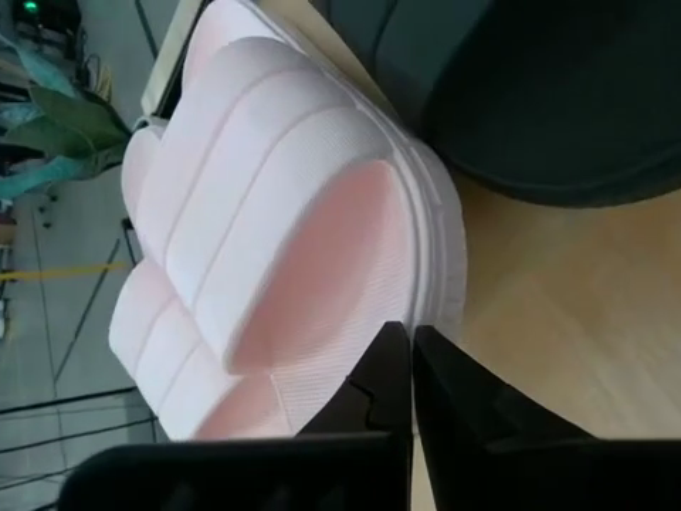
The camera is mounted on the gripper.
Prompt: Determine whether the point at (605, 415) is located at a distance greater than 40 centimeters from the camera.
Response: No.

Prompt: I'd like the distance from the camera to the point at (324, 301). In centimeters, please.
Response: 16.8 centimeters.

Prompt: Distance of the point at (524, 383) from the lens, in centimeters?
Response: 29.3 centimeters.

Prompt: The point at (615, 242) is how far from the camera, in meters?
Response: 0.255 meters.

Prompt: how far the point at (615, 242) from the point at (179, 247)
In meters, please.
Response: 0.233 meters.

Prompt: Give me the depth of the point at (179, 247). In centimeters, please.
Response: 19.0 centimeters.

